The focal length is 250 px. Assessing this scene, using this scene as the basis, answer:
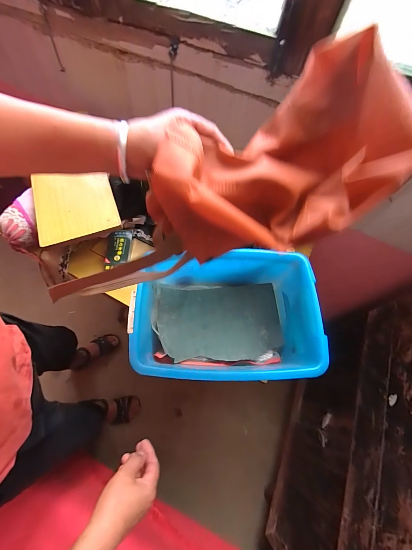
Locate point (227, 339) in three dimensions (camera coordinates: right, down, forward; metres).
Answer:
(0.043, 0.134, 0.559)

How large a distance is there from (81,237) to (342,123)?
51.5 centimetres

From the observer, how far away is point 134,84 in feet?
1.970

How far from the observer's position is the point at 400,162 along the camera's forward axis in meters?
0.175

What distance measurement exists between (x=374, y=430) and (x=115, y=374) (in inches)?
39.55

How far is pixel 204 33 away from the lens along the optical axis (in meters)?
0.442

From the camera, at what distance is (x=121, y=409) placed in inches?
43.38

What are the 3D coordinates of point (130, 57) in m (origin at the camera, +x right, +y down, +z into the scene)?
(-0.184, -0.522, 0.541)

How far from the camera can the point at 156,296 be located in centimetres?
52.3

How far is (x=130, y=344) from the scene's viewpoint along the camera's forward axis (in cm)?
41.1

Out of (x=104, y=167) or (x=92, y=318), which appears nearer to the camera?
(x=104, y=167)

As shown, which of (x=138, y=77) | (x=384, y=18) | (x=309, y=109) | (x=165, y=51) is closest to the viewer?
(x=309, y=109)

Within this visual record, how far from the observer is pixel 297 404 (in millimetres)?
1045

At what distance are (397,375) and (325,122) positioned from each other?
1.998 ft

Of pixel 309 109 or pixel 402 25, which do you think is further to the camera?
pixel 402 25

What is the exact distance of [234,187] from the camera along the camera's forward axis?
26.5cm

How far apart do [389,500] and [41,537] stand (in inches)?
29.05

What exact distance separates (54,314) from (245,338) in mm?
1000

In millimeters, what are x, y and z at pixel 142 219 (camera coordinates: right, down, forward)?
(-181, -159, 665)

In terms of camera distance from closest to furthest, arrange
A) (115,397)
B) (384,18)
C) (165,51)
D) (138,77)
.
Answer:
(384,18) < (165,51) < (138,77) < (115,397)

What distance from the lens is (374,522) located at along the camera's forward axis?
539mm

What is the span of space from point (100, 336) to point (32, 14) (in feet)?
3.790

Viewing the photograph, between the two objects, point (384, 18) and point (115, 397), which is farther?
point (115, 397)
